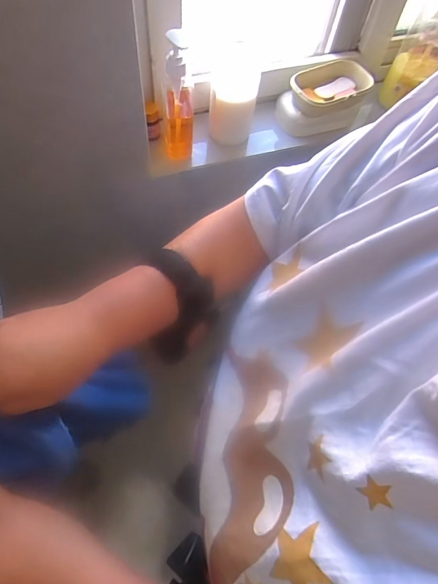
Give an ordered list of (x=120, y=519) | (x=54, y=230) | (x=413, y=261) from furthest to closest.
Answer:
1. (x=120, y=519)
2. (x=54, y=230)
3. (x=413, y=261)

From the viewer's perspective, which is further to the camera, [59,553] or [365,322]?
[59,553]

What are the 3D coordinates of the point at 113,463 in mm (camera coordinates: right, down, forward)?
(-242, 387, 916)

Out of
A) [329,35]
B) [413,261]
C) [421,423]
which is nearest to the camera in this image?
[421,423]

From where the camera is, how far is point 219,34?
2.290ft

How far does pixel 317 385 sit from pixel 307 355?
0.032 m

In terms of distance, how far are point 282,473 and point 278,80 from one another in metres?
0.640

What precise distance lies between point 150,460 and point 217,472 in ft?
2.500

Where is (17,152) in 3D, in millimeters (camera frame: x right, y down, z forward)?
(-266, -185, 502)

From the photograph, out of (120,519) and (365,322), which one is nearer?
(365,322)

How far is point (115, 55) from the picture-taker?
46.2cm

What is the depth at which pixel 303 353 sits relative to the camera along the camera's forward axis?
25.4 cm

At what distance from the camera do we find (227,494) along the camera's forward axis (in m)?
0.259

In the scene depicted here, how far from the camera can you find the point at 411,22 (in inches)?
27.18

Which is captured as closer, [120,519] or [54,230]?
[54,230]

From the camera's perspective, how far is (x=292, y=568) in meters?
0.201

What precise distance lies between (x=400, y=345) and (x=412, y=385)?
0.73 inches

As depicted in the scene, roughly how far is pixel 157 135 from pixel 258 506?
590 mm

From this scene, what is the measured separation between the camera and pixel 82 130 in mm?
519

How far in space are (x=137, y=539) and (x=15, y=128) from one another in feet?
2.784

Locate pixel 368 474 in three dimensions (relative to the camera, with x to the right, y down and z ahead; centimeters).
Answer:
(6.4, 7.8, 18.0)

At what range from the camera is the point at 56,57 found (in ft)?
1.424

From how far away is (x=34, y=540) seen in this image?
257mm
